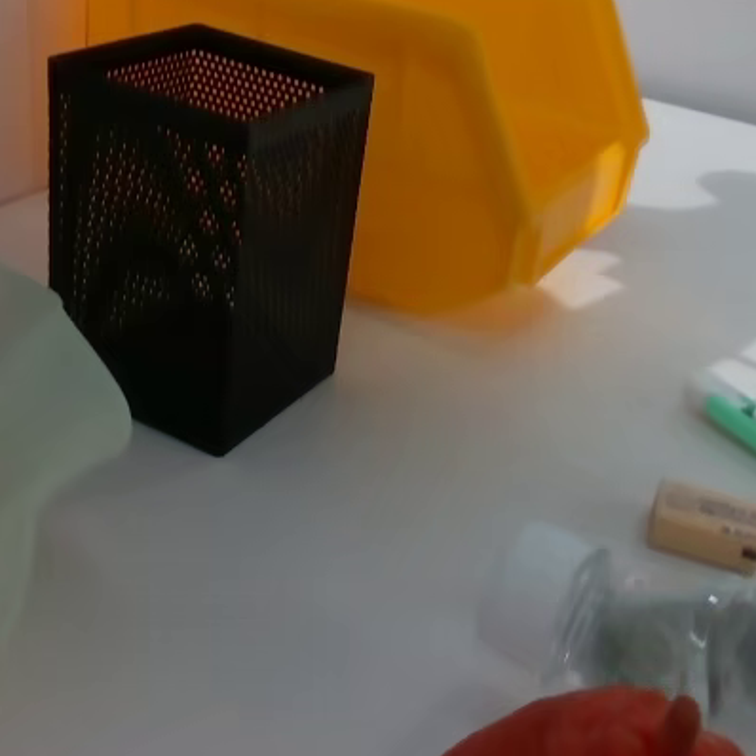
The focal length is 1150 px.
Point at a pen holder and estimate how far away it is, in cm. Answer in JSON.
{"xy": [211, 230], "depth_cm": 32.9}
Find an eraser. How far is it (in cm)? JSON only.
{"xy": [707, 527], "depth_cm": 33.7}
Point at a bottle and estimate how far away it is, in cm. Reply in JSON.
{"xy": [741, 650], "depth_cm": 24.7}
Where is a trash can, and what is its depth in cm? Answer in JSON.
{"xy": [399, 99], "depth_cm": 41.7}
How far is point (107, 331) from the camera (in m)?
0.36
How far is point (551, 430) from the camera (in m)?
0.40
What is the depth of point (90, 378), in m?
0.29
